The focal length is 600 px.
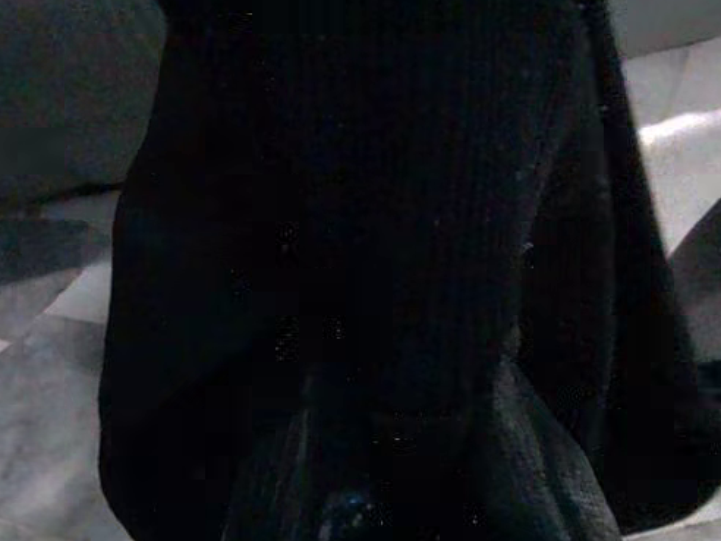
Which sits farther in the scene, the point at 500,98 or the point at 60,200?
the point at 60,200

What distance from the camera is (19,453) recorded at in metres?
0.820

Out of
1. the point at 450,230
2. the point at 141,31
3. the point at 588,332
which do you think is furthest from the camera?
the point at 141,31

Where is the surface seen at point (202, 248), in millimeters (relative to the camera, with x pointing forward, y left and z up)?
(107, 28, 4)

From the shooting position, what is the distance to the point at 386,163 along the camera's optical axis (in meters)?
0.056

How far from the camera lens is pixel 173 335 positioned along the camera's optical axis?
0.107 m

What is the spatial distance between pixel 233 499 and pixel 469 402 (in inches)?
1.05

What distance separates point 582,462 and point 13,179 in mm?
1057

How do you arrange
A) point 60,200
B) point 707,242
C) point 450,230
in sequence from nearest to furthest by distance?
point 450,230 → point 707,242 → point 60,200

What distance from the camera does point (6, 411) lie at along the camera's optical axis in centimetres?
85.3

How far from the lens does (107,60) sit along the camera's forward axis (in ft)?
2.314

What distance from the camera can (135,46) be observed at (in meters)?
0.694

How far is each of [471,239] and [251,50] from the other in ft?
0.097

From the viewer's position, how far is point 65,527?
76.1 cm

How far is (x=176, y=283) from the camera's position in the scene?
10.9 centimetres

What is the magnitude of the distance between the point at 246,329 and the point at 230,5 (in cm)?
5.3

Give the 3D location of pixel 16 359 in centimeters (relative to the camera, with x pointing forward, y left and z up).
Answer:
(89.1, 52.9, -13.8)

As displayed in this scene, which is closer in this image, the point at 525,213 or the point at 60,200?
the point at 525,213

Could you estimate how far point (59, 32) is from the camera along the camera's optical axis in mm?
664

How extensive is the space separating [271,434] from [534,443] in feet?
0.091

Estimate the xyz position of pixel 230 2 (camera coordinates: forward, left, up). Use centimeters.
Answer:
(6.1, 1.3, 2.8)

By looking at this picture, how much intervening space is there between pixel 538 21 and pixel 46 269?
105.2cm

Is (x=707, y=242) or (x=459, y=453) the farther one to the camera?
(x=707, y=242)
